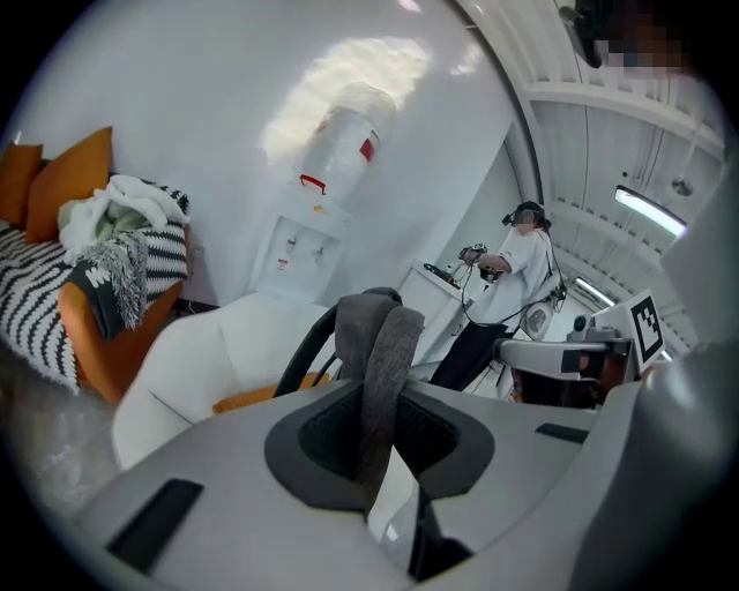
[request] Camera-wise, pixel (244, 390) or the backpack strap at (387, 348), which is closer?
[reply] the backpack strap at (387, 348)
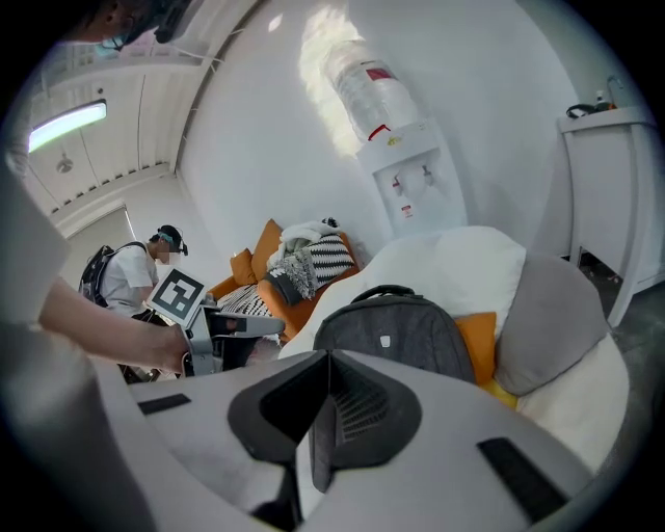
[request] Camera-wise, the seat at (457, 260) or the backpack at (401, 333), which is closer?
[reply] the backpack
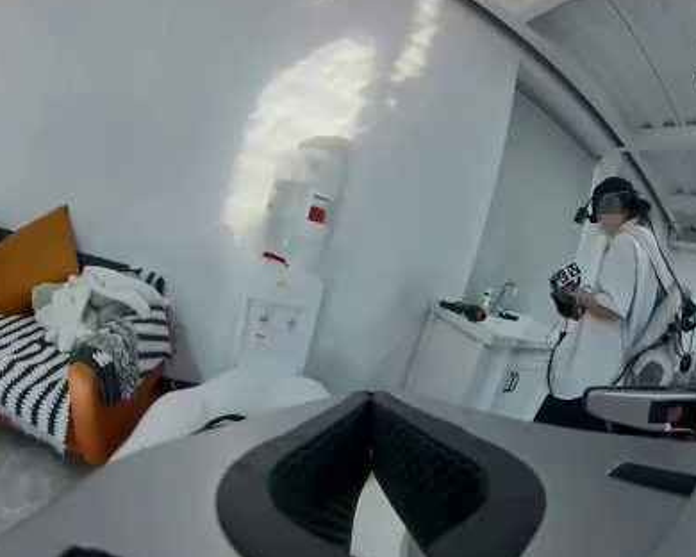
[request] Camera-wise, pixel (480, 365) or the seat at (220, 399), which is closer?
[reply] the seat at (220, 399)
